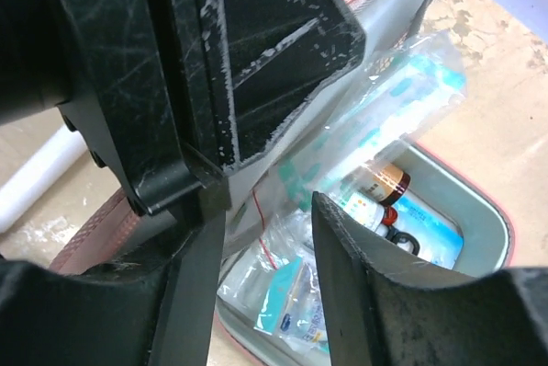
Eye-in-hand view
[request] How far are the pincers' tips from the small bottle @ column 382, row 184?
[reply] I'd put it at 10.7 inches.
